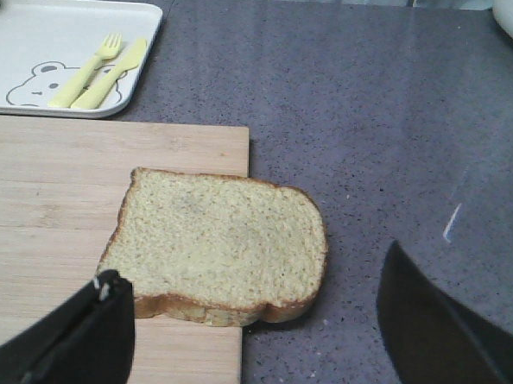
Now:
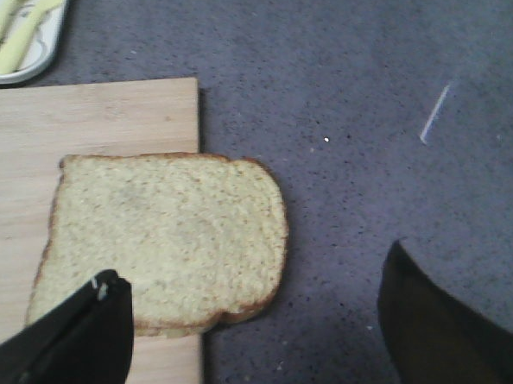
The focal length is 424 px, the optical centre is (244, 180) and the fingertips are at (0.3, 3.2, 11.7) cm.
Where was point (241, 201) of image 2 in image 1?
[286, 219]
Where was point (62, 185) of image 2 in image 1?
[132, 189]
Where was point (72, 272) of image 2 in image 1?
[135, 254]
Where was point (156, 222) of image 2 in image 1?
[211, 225]
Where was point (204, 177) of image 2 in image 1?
[254, 196]
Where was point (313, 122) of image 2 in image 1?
[348, 175]
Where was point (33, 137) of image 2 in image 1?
[107, 156]
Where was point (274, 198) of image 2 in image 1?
[315, 220]
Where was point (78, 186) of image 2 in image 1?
[145, 191]
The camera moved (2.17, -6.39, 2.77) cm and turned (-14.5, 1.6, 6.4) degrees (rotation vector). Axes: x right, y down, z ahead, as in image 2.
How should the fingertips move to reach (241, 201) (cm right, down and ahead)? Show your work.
In image 1: (286, 219)
Lens distortion: small
Without the rotation = (286, 219) rotated by (14.5, -1.6, -6.4) degrees = (272, 107)
Parallax in y = 107 - 201 = -94 px
Pixels from centre = 107 - 180 = -73 px
Depth = (focal length * move down - pixels from centre * move ahead) / parallax = (424 * (-6.39) - (-73) * 2.77) / (-94) = (-2709.36 - (-202.21)) / (-94) = -2507.15 / (-94) = 26.7 cm
Right of the camera = (x - centre x) * depth / focal length = (241 - 244) * 26.7 / 424 = -0.2 cm
Down from the camera = (y - centre y) * depth / focal length = (201 - 180) * 26.7 / 424 = 1.3 cm
Offset = (right, down, depth) - fingertips = (-0.2, 1.3, 26.7) - (0.3, 3.2, 11.7) = (-0.5, -1.9, 15.0) cm
Would the fingertips close on that exact spot? no
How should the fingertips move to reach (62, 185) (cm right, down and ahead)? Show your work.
In image 1: (132, 189)
Lens distortion: small
Without the rotation = (132, 189) rotated by (14.5, -1.6, -6.4) degrees = (112, 93)
Parallax in y = 93 - 185 = -92 px
Pixels from centre = 93 - 180 = -87 px
Depth = (focal length * move down - pixels from centre * move ahead) / parallax = (424 * (-6.39) - (-87) * 2.77) / (-92) = (-2709.36 - (-240.99)) / (-92) = -2468.37 / (-92) = 26.8 cm
Right of the camera = (x - centre x) * depth / focal length = (62 - 244) * 26.8 / 424 = -11.5 cm
Down from the camera = (y - centre y) * depth / focal length = (185 - 180) * 26.8 / 424 = 0.3 cm
Offset = (right, down, depth) - fingertips = (-11.5, 0.3, 26.8) - (0.3, 3.2, 11.7) = (-11.8, -2.9, 15.1) cm
Would the fingertips close on that exact spot? no
